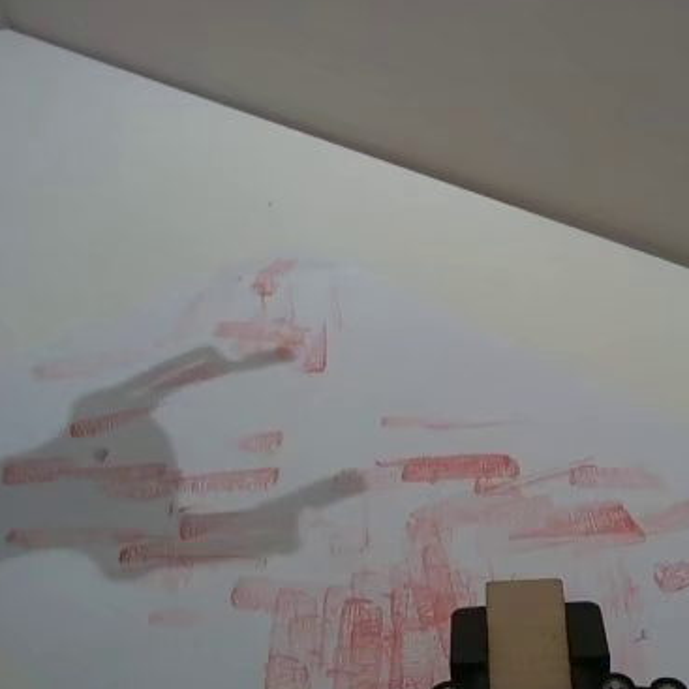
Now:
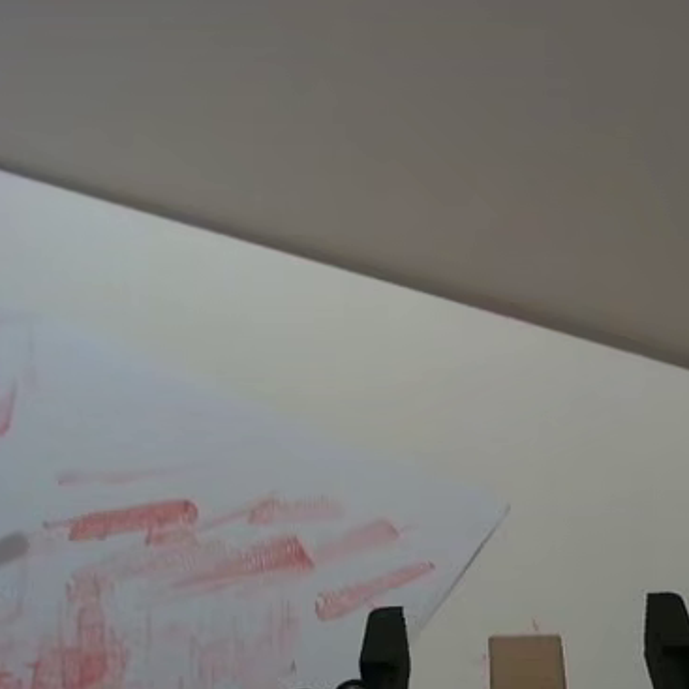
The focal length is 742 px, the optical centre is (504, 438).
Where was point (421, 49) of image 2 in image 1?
out of view
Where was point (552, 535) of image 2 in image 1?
out of view
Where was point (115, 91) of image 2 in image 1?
[415, 51]
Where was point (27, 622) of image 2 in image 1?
[377, 554]
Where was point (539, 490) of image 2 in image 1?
out of view
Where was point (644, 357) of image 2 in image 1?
out of view
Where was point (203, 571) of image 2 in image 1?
[535, 527]
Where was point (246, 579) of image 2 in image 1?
[580, 540]
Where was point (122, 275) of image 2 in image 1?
[408, 231]
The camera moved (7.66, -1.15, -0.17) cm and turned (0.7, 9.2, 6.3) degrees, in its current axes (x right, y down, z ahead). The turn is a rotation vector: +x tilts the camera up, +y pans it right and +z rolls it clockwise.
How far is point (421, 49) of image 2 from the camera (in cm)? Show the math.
Match in image 1: out of view, so can't triangulate
Estimated depth ≈ 32.0 cm
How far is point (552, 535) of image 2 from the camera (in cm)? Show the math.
Match in image 1: out of view, so can't triangulate
Estimated depth ≈ 27.7 cm
